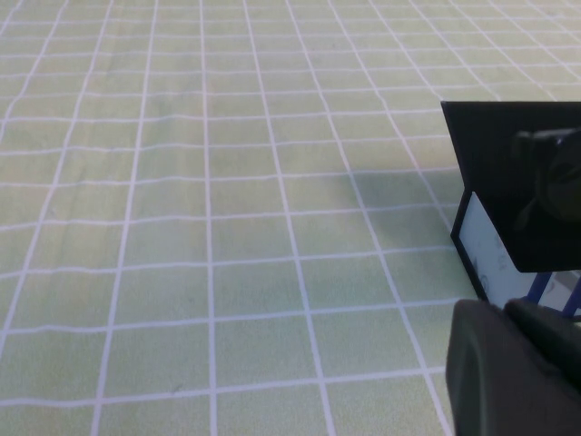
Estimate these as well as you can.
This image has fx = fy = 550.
Query: The case near x=508, y=182 and point x=102, y=384: which of them is farther from the lens?
Result: The case near x=508, y=182.
Query: quick check: point x=134, y=237 or point x=79, y=13 closer to cam?
Result: Point x=134, y=237.
Query: What's the camera's distance to point x=42, y=340? I need it in centimeters.
Result: 27.5 cm.
Query: Has point x=94, y=70 got more than 100 cm of space between it and the camera?
Result: No.
Query: Need depth of point x=328, y=110 from the camera. I need it in centimeters.
Result: 45.9 cm.
